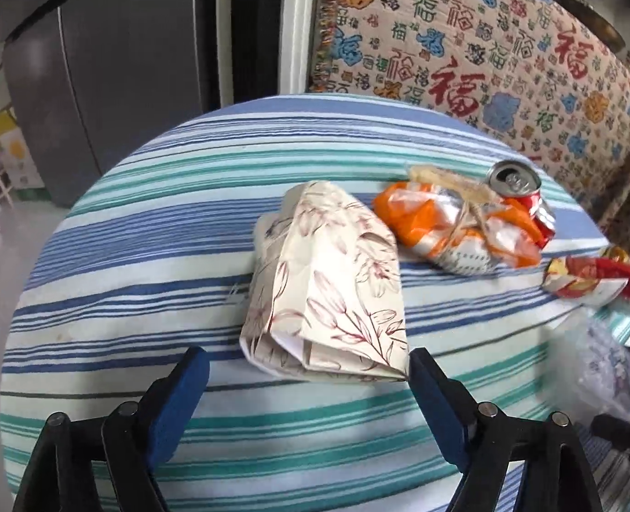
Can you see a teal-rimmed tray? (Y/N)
N.
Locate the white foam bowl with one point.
This photo doesn't show any white foam bowl.
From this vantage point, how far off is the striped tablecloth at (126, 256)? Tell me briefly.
15.5 centimetres, roughly.
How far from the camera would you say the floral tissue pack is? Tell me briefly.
It's about 10.3 centimetres away.
